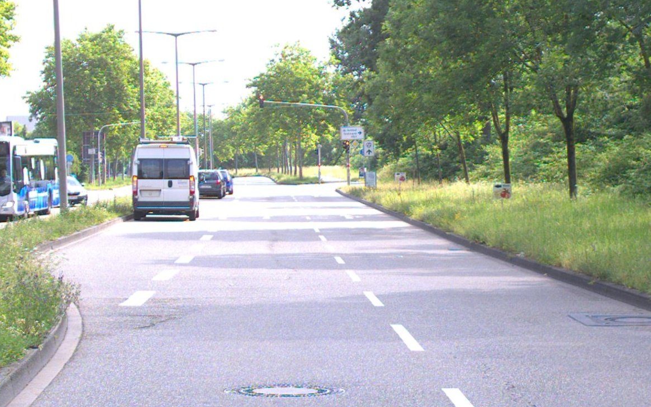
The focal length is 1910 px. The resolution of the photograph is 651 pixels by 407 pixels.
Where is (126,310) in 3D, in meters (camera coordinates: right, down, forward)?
(-2.27, 1.22, 21.70)

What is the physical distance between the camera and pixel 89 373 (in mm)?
14932

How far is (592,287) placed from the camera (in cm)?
2684

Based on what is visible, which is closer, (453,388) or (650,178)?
(453,388)

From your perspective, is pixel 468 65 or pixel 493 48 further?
pixel 468 65

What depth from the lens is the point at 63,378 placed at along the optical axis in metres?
14.5

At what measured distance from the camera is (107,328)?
63.6ft

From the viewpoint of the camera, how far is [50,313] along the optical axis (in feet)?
54.5

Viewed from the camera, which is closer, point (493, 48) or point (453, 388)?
point (453, 388)

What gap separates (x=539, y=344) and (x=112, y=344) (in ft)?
13.0

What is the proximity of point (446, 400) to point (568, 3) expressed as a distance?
1205 inches

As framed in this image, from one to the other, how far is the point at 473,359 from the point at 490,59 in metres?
40.5

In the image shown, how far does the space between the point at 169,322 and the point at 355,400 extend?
23.7ft

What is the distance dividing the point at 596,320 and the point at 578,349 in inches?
135

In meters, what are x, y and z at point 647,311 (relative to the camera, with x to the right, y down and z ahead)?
(3.72, 1.24, 22.06)

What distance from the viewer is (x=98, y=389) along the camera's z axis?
13.8m

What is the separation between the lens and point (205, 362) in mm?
15793

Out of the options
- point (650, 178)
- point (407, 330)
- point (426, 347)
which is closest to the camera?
point (426, 347)

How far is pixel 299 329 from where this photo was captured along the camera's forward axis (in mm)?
19261

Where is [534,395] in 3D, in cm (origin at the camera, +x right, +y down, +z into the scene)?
(148, 135, 1351)

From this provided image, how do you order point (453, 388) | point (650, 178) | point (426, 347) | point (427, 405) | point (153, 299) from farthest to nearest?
point (650, 178) > point (153, 299) > point (426, 347) > point (453, 388) > point (427, 405)

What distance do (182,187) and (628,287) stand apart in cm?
3838

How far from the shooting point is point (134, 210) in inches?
2383
